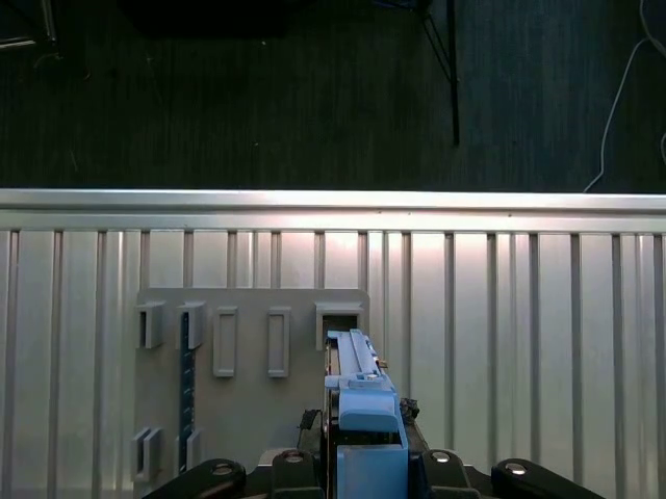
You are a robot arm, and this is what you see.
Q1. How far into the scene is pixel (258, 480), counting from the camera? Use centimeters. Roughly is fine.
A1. 10

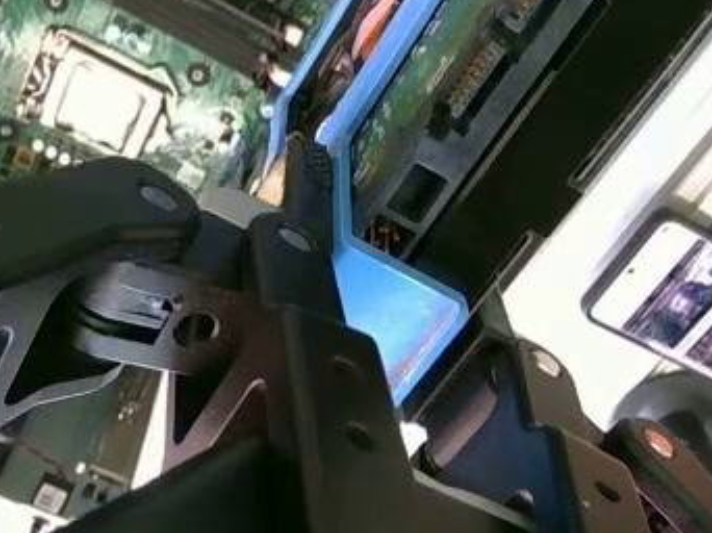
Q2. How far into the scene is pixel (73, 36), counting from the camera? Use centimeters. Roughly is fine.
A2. 39

